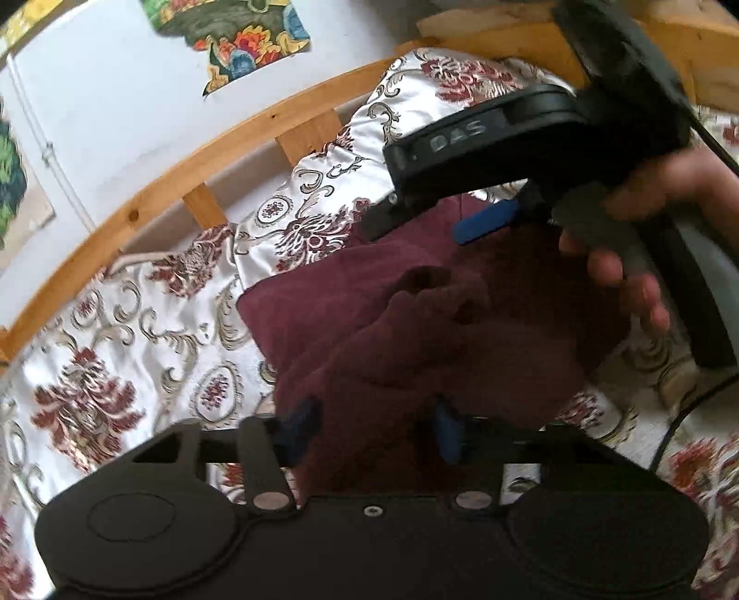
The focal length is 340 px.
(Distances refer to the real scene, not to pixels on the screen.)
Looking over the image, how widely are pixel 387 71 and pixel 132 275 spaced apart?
52.3 cm

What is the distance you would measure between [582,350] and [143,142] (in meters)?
0.679

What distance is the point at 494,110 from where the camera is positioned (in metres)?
0.104

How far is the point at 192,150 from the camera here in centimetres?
50.0

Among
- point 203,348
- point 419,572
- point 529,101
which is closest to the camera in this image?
point 419,572

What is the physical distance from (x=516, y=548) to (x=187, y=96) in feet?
2.265

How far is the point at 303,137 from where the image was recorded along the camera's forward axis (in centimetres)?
53.0

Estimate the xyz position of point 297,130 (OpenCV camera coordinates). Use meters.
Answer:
(-0.131, -0.322, 0.519)

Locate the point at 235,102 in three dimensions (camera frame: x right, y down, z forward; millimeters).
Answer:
(-251, -392, 499)

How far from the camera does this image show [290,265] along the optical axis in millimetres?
372

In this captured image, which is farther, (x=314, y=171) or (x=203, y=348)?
(x=314, y=171)

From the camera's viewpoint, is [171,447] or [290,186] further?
[290,186]

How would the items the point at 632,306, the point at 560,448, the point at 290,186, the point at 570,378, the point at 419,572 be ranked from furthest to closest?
1. the point at 290,186
2. the point at 570,378
3. the point at 632,306
4. the point at 560,448
5. the point at 419,572

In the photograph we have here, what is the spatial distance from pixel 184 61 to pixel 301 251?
0.464m

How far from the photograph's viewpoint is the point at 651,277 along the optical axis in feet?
0.382

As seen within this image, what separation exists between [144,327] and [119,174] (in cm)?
30.1

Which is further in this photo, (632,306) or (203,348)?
(203,348)

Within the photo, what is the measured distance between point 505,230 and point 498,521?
213 mm

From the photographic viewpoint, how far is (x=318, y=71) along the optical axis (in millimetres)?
543

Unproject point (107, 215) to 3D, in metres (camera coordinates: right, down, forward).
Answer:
(-0.480, -0.185, 0.464)

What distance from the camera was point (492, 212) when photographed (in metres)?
0.225

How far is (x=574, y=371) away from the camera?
17.9 centimetres

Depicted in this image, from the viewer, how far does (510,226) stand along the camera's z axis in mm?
224
